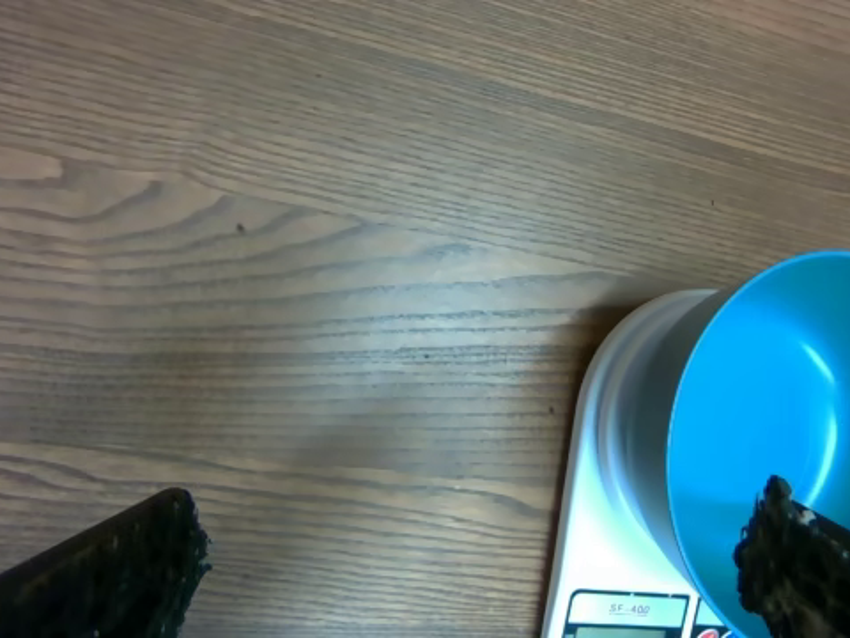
fingertip-to-scale at <606, 534> distance:
212 millimetres
